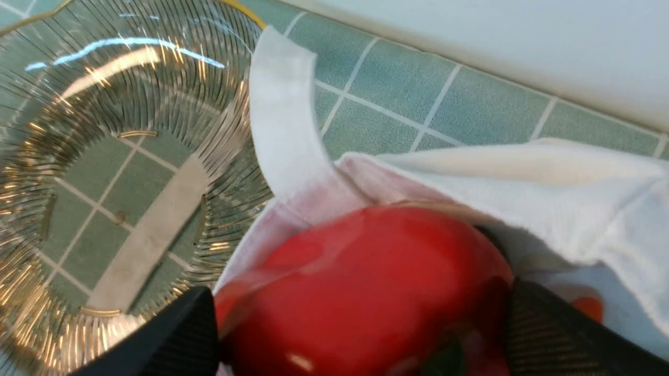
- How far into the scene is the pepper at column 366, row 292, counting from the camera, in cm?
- The pepper at column 366, row 292 sits about 9.6 cm away.
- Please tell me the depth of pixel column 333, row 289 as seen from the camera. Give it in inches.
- Roughly 3.8 in from the viewpoint.
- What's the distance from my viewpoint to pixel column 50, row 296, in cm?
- Its depth is about 26.0 cm.
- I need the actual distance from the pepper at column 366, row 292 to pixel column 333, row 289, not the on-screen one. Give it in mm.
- Straight line: 7 mm.
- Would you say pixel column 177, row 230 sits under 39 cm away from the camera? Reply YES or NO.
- YES
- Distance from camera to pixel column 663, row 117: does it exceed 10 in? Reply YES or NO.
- NO
